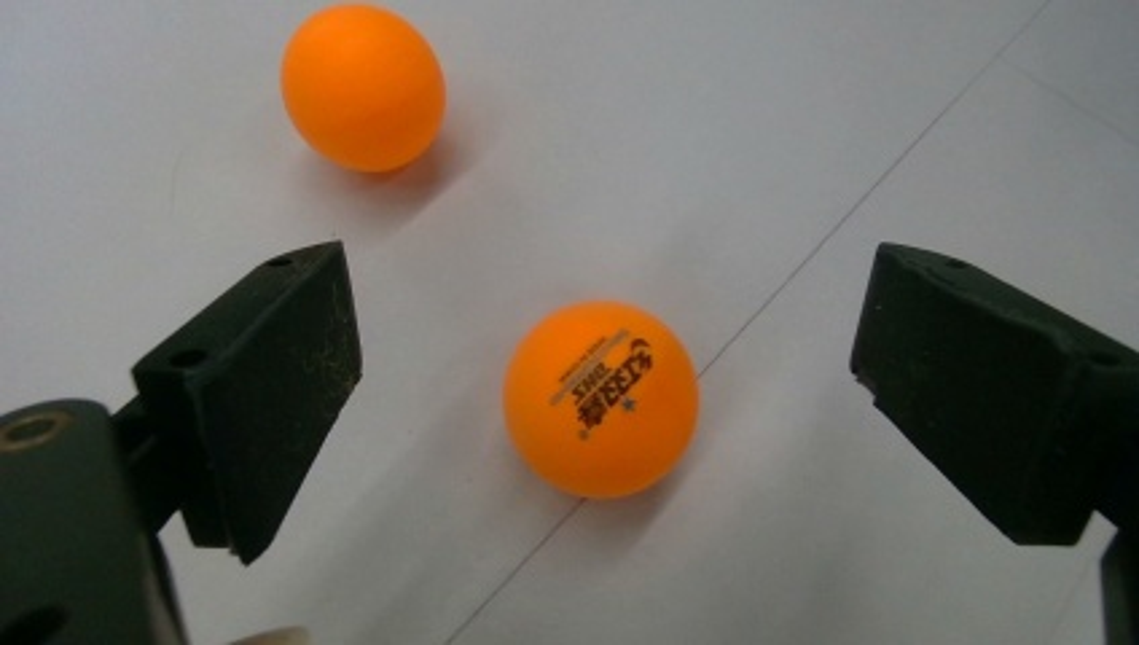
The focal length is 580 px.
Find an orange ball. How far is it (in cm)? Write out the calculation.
Pixel: (361, 73)
Edges: (283, 88), (444, 88)
Size in pixels = 444 - 283 = 161 px
Physical size ≈ 3.8 cm
Depth = focal length · physical size / size in pixels = 580 · 3.8 / 161 = 13.7 cm
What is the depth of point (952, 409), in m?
0.077
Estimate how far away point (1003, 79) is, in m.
0.189
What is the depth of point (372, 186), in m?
0.161
